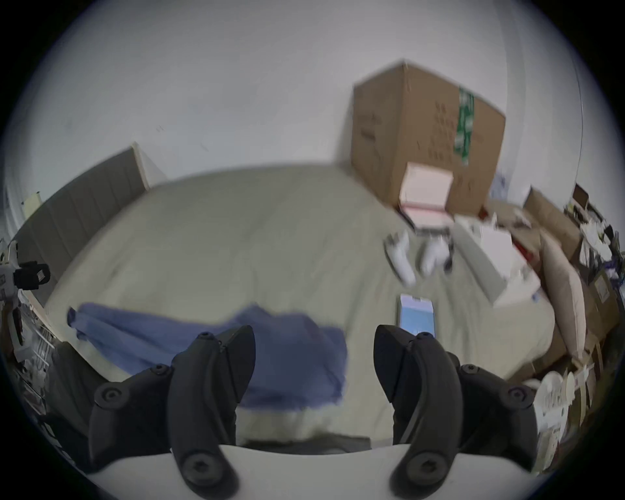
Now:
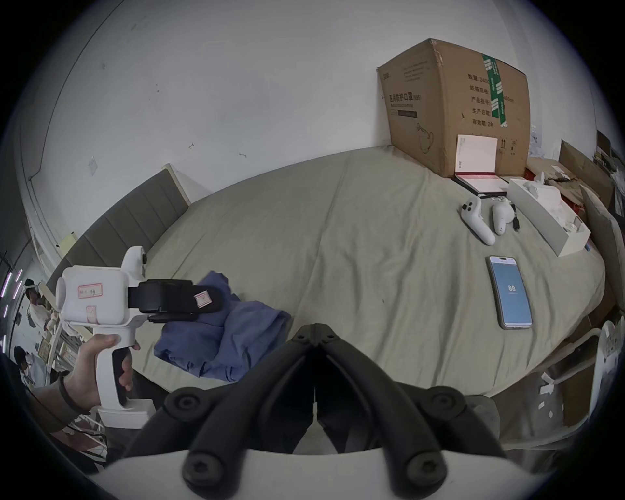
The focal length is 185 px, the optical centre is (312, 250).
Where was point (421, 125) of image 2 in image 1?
[376, 149]
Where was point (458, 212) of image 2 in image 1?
[384, 245]
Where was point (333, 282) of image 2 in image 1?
[234, 296]
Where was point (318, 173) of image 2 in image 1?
[267, 181]
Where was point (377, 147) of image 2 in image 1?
[335, 164]
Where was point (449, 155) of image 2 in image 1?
[395, 183]
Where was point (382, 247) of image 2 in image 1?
[290, 269]
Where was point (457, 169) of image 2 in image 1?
[402, 199]
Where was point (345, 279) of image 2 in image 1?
[245, 295]
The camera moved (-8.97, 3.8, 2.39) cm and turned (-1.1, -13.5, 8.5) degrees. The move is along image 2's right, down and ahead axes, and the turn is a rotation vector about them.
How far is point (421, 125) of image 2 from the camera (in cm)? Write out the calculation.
Match in image 1: (376, 149)
Lens distortion: too large to triangulate
Depth by eye ≈ 53.3 cm
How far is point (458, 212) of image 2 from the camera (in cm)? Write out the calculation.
Match in image 1: (384, 245)
Lens distortion: too large to triangulate
Depth by eye ≈ 35.9 cm
